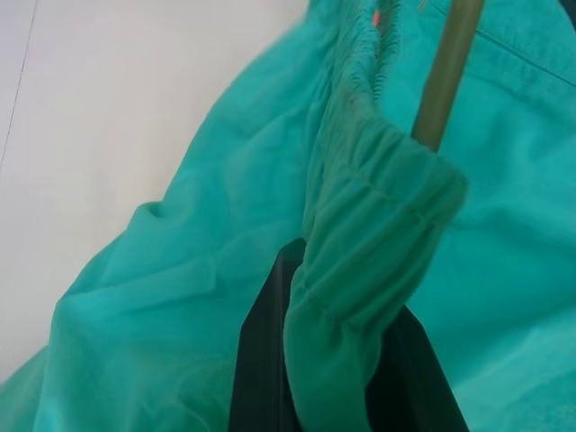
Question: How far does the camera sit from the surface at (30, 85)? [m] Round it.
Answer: 0.28 m.

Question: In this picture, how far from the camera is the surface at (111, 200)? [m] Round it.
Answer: 0.23 m.

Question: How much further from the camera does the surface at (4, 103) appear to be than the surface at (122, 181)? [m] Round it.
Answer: 0.04 m.

